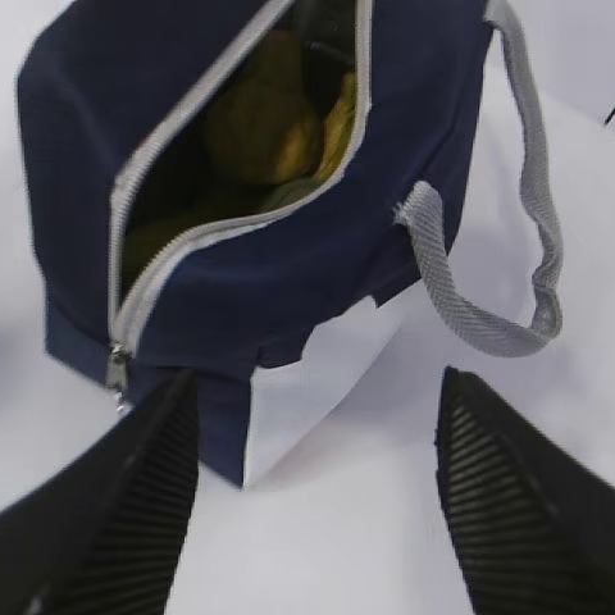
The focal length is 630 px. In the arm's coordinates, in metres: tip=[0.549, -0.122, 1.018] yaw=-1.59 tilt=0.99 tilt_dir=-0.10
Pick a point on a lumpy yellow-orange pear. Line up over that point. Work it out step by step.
Lumpy yellow-orange pear: pixel (262, 122)
Spot straight below the gripper: (256, 576)
Offset right in the picture ≈ -0.010 m
Offset up in the picture ≈ 0.238 m
Picture right, in the arm's axes = (cos(yaw), sin(yaw)) = (cos(-1.59), sin(-1.59)) = (-0.019, -1.000)
Picture up, in the arm's axes = (-sin(yaw), cos(yaw)) = (1.000, -0.019)
Move = offset right × picture right + offset up × picture up = -0.010 × (-0.019, -1.000) + 0.238 × (1.000, -0.019) = (0.238, 0.005) m
New position = tip + move = (0.549, -0.122) + (0.238, 0.005) = (0.787, -0.117) m
Distance to move = √(0.238² + 0.005²) = 0.238 m
Lined up before moving (within 0.02 m)? 0.238 ≥ 0.02, so no
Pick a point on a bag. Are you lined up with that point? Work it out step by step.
Bag: pixel (296, 276)
Spot straight below the gripper: (256, 576)
Offset right in the picture ≈ 0.001 m
Offset up in the picture ≈ 0.063 m
Picture right, in the arm's axes = (cos(yaw), sin(yaw)) = (cos(-1.59), sin(-1.59)) = (-0.019, -1.000)
Picture up, in the arm's axes = (-sin(yaw), cos(yaw)) = (1.000, -0.019)
Move = offset right × picture right + offset up × picture up = 0.001 × (-0.019, -1.000) + 0.063 × (1.000, -0.019) = (0.063, -0.002) m
New position = tip + move = (0.549, -0.122) + (0.063, -0.002) = (0.612, -0.124) m
Distance to move = √(0.063² + (-0.002)²) = 0.063 m
Lined up (within 0.02 m)? 0.063 ≥ 0.02, so no
